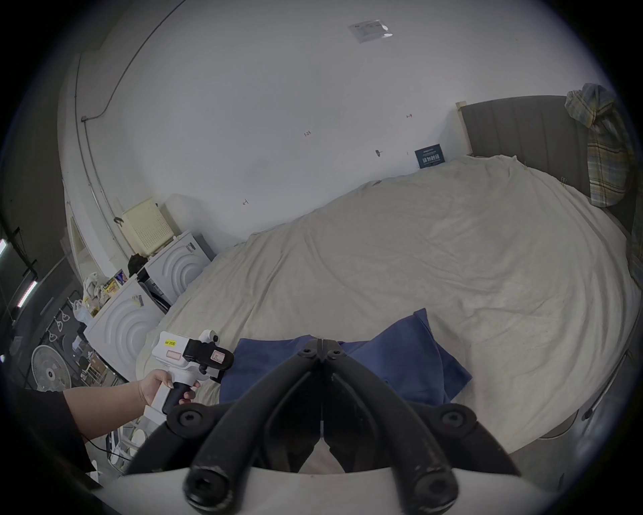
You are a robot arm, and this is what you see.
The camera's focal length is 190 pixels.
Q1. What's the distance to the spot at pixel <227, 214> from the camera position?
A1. ~1386 millimeters

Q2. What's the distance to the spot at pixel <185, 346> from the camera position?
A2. ~257 millimeters

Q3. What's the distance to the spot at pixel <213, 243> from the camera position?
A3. ~1580 millimeters

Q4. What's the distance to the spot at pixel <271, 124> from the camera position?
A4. ~977 millimeters

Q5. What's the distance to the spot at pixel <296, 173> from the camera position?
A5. ~1138 millimeters

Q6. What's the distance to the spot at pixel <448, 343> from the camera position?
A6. ~217 millimeters

